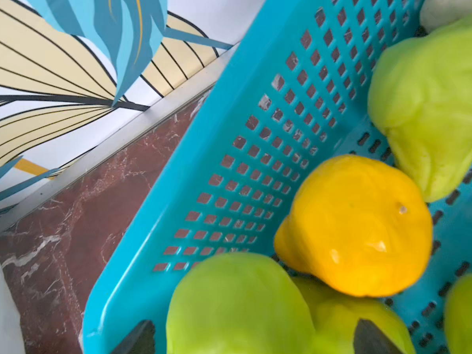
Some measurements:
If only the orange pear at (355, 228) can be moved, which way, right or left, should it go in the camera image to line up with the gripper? Left.
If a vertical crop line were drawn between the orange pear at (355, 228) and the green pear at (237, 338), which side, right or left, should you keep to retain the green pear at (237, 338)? Left.
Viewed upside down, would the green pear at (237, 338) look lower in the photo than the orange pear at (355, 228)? No.
